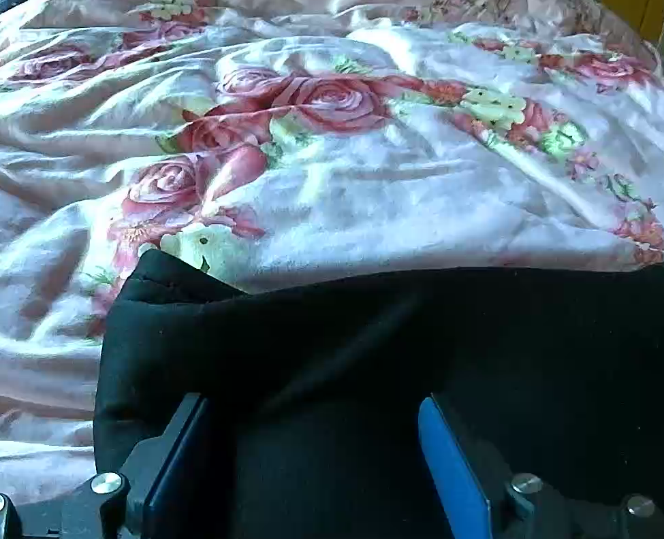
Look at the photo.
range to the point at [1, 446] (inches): 4.8
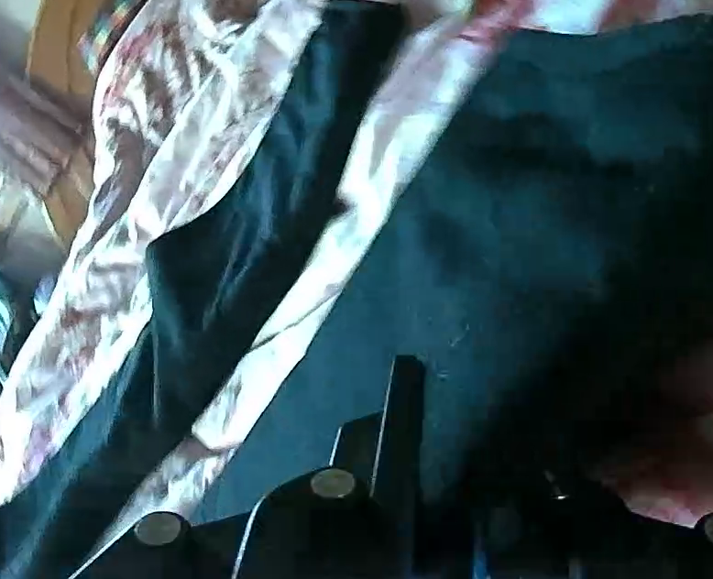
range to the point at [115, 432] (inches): 15.0
